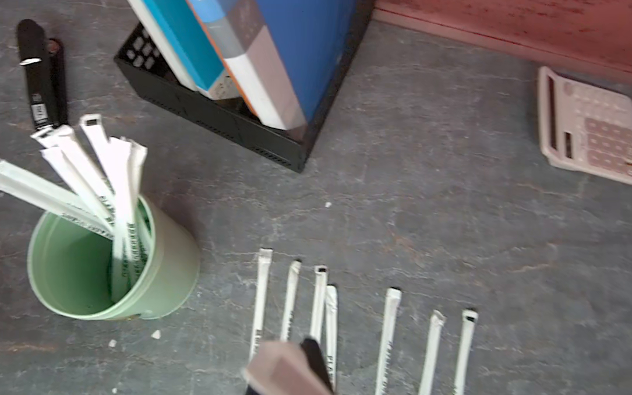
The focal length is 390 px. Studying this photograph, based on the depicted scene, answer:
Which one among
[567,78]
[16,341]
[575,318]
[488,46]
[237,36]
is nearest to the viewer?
[237,36]

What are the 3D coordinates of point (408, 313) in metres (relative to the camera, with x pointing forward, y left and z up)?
(0.477, -0.103, -0.119)

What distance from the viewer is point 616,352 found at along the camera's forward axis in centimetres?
47.9

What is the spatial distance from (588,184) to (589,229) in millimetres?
55

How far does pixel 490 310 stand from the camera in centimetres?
48.2

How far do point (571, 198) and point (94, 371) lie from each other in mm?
597

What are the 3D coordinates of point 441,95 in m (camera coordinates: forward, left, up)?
(0.549, -0.175, 0.136)

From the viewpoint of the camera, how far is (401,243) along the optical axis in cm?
49.5

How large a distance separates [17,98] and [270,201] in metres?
0.38

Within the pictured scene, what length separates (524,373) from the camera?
46.8 centimetres

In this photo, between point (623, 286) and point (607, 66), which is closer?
point (623, 286)

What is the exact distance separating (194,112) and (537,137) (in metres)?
0.45

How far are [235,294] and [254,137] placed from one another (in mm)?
172

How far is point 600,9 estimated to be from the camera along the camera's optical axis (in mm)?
501

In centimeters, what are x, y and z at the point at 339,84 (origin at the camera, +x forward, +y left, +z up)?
(52.1, -3.1, 14.5)

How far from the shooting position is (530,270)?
0.50 metres

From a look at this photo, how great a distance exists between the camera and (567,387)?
46.7 cm

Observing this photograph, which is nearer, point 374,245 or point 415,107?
point 374,245

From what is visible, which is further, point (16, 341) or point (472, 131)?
point (472, 131)

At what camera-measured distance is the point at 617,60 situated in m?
0.57

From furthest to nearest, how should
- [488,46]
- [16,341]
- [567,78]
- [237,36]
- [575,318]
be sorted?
1. [488,46]
2. [567,78]
3. [575,318]
4. [16,341]
5. [237,36]

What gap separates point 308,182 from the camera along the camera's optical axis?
507mm

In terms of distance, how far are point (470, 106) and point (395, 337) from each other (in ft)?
0.99
